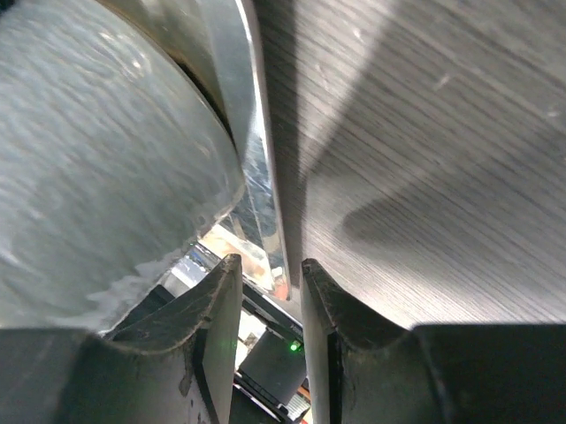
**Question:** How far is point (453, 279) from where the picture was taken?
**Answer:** 4.6 in

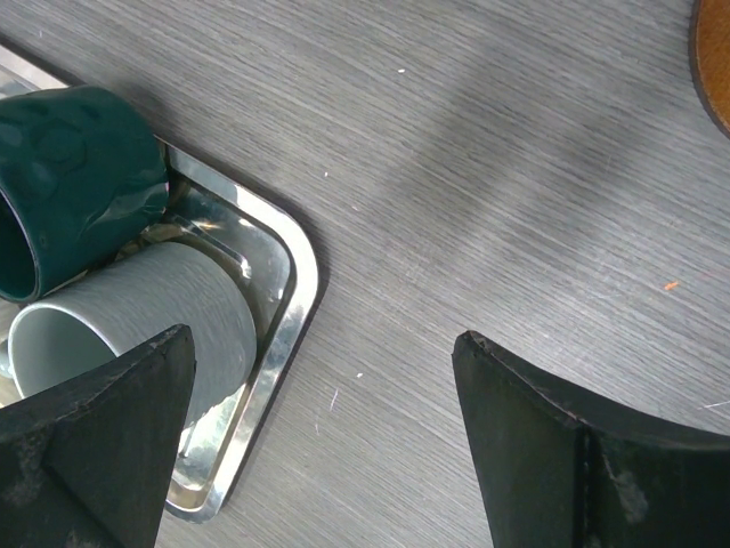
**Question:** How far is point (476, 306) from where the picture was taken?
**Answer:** 9.1 in

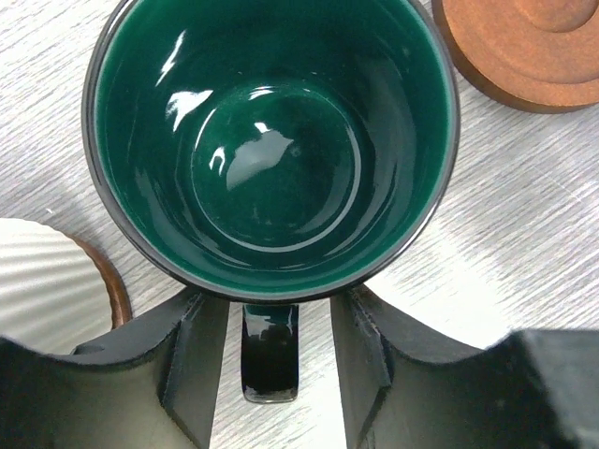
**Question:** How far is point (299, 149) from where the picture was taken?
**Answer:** 5.6 in

